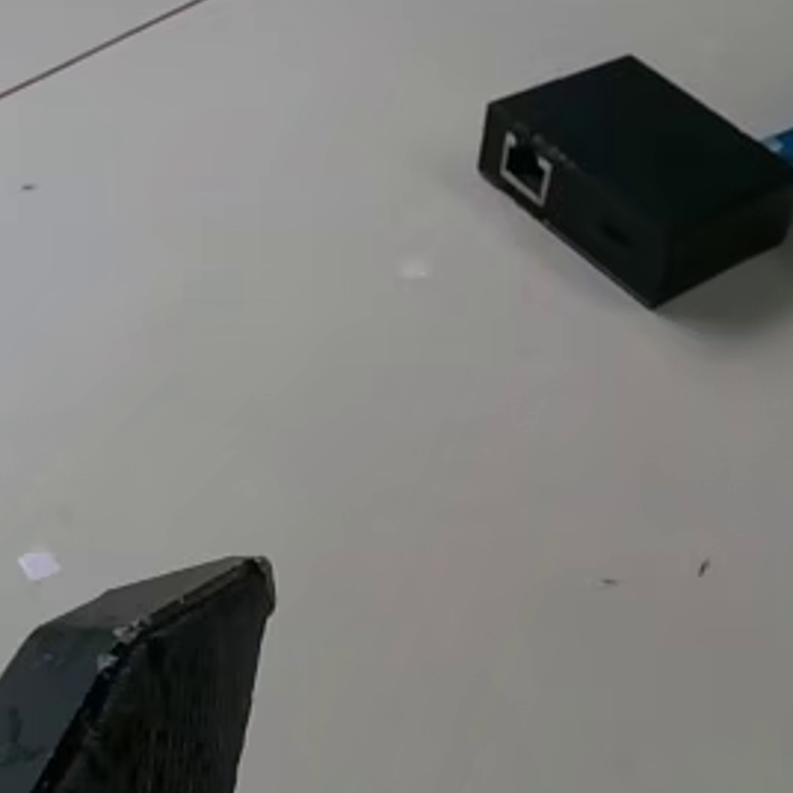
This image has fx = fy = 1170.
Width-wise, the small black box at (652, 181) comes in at 0.063 metres.
